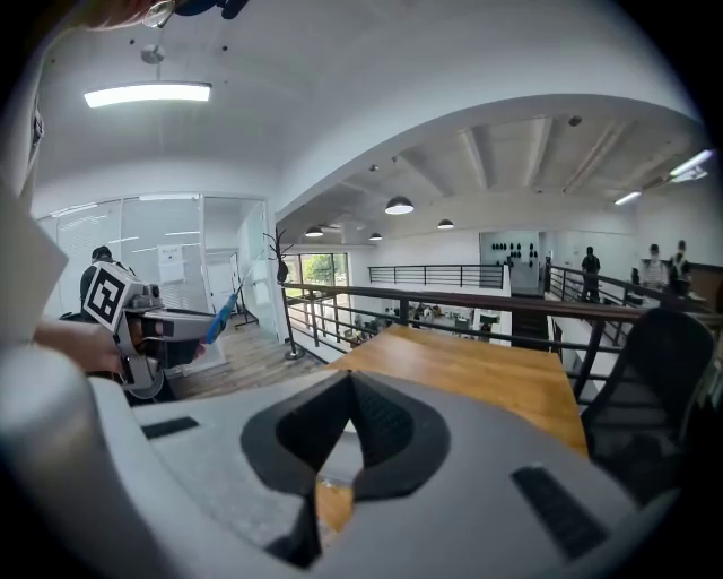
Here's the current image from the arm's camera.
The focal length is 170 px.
pixel (346, 192) camera range ... 477 cm
camera range to pixel (210, 391) ... 139 cm
viewer distance to the scissors located at (223, 316) ... 21 cm
depth of pixel (406, 373) ... 66 cm
Distance (pixel (346, 192), the scissors located at (223, 316)) ... 542 cm
spatial distance pixel (406, 373) to pixel (424, 336) ... 39 cm
relative depth pixel (424, 336) wrt pixel (497, 381) ... 49 cm
